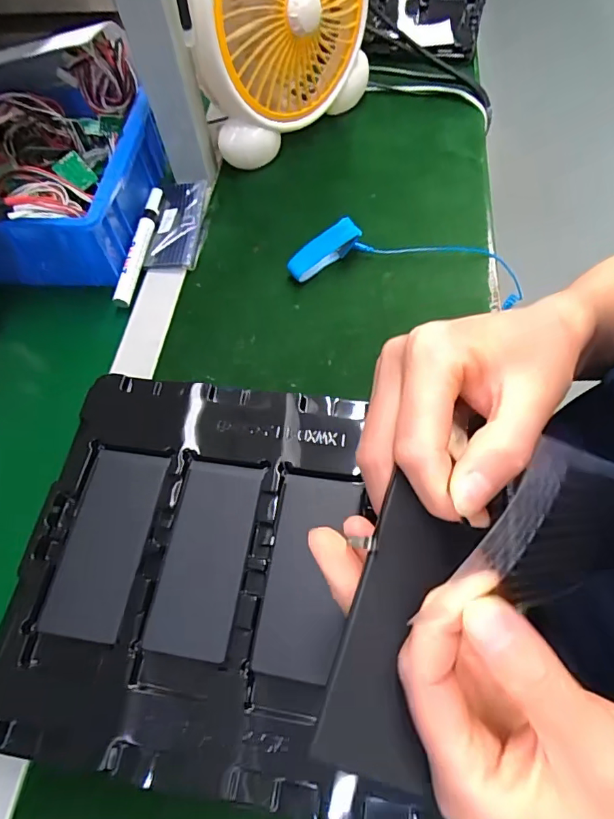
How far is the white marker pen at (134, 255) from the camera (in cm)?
47.2
